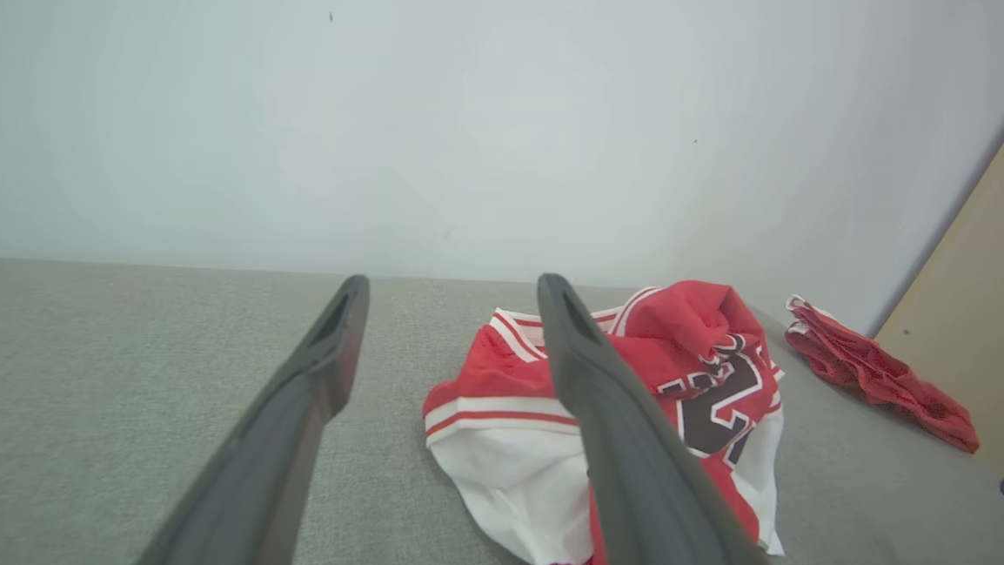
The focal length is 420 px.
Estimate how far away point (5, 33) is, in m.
0.386
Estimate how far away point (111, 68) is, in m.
0.425
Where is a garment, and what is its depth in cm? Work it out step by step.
Position in the image: (851, 362)
Opposite edges: (866, 401), (893, 357)
Apparent size = √((893 - 866)² + (401 - 357)²) = 52 px
True size ≈ 5.1 cm
Depth = focal length · true size / apparent size = 420 · 5.1 / 52 = 41.2 cm
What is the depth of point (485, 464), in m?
0.218
